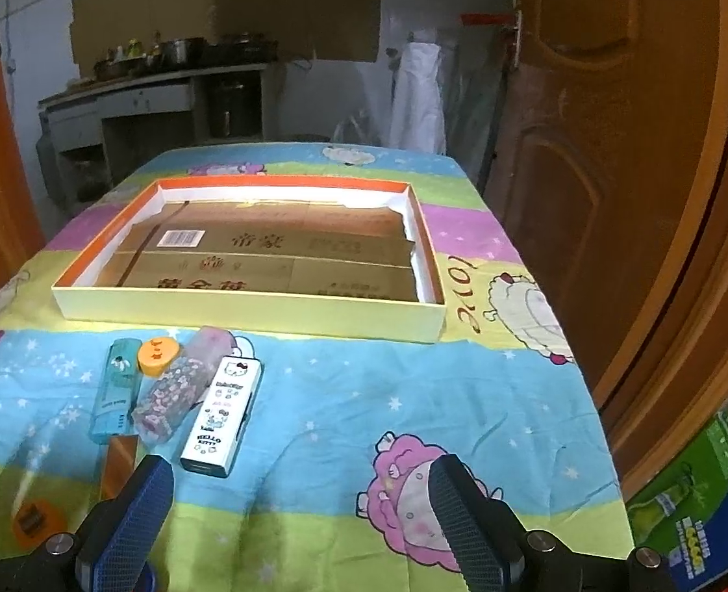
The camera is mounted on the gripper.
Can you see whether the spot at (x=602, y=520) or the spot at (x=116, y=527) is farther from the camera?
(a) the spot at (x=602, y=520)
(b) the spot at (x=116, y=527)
(a)
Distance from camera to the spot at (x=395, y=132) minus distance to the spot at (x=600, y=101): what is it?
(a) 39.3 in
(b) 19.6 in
(a)
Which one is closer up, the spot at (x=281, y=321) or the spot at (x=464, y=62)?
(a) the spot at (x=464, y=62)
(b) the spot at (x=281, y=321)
(b)
